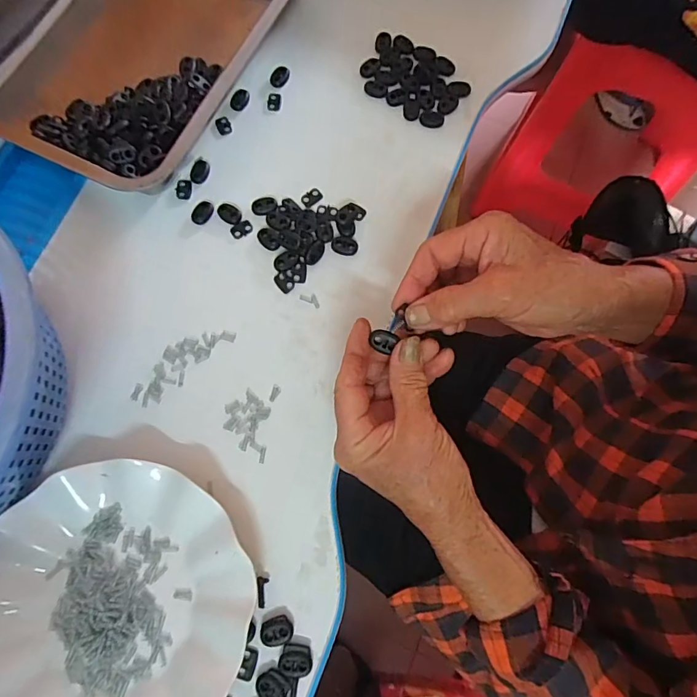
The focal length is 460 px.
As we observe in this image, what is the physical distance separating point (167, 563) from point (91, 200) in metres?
0.307

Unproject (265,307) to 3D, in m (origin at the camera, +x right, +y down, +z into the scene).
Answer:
(-0.067, -0.033, 0.373)

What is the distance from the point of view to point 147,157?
1.202 ft

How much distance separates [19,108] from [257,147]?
0.217 metres

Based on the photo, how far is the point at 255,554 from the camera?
0.324m

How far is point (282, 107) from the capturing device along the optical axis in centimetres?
42.8

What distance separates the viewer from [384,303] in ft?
1.224

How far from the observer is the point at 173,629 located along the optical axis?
0.308 m

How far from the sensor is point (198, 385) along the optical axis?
0.356m

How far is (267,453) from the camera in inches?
13.45

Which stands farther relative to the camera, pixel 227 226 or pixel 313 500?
pixel 227 226

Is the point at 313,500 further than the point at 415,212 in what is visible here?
No

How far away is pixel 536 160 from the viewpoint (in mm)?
895

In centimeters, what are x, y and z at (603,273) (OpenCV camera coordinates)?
(15.1, -4.4, 27.6)

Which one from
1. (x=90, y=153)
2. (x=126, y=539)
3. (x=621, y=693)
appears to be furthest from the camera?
(x=90, y=153)

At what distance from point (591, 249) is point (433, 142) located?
1.779ft

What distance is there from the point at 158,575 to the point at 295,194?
0.311 metres

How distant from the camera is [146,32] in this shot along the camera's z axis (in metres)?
0.443

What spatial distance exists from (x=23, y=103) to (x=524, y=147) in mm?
793

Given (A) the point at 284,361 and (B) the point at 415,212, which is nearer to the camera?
(A) the point at 284,361

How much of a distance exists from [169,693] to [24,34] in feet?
1.862

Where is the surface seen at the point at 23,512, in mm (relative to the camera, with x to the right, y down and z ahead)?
(-220, 111, 315)

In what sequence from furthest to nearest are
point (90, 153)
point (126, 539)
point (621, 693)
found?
point (90, 153)
point (126, 539)
point (621, 693)
